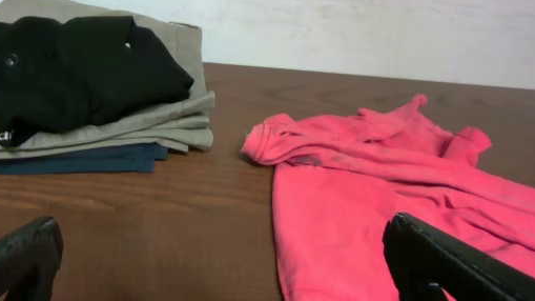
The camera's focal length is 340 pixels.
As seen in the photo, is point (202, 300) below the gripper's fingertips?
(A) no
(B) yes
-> (B) yes
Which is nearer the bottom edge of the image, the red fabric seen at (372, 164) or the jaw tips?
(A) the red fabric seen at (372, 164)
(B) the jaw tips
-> (B) the jaw tips
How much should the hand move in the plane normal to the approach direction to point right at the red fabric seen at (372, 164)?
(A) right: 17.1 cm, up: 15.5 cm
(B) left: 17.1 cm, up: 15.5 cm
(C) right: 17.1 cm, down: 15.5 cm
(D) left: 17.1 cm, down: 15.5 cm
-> (C) right: 17.1 cm, down: 15.5 cm
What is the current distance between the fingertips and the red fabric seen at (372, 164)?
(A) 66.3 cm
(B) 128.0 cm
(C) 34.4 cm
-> (C) 34.4 cm
